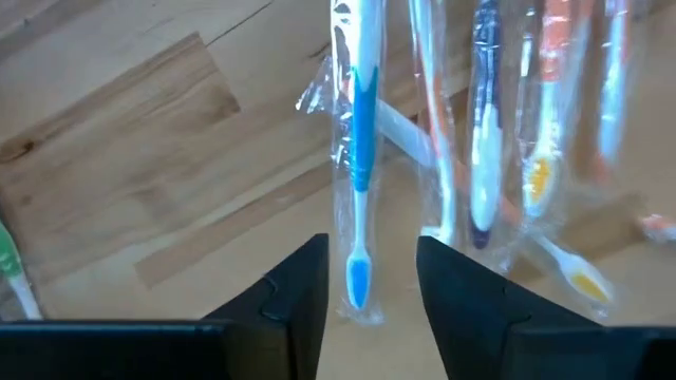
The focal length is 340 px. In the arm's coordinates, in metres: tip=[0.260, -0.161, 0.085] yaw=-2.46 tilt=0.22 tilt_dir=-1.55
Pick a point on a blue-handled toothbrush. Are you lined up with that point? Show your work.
Blue-handled toothbrush: pixel (361, 158)
Where the gripper would land: (340, 204)
Offset right in the picture ≈ 0.009 m
Offset up in the picture ≈ 0.025 m
Picture right, in the arm's axes = (cos(yaw), sin(yaw)) = (cos(-2.46), sin(-2.46)) = (-0.777, -0.630)
Picture up, in the arm's axes = (-sin(yaw), cos(yaw)) = (0.630, -0.777)
Move = offset right * picture right + offset up * picture up = 0.009 * (-0.777, -0.630) + 0.025 * (0.630, -0.777) = (0.009, -0.025) m
Target = tip + move = (0.260, -0.161) + (0.009, -0.025) = (0.269, -0.186) m
Distance to move = sqrt(0.009^2 + (-0.025)^2) = 0.027 m
Lined up (within 0.02 m)? 0.027 >= 0.02, so no
